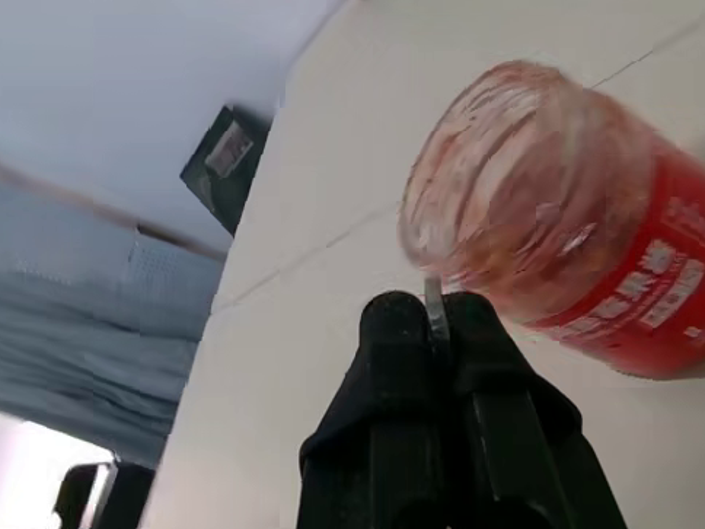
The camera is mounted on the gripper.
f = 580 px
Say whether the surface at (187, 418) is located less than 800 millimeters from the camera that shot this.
yes
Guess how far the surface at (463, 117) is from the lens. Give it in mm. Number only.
151
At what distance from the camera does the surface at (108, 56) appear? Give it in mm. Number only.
902
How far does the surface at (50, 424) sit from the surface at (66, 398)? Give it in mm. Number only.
60
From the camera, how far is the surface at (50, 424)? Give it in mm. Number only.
1223
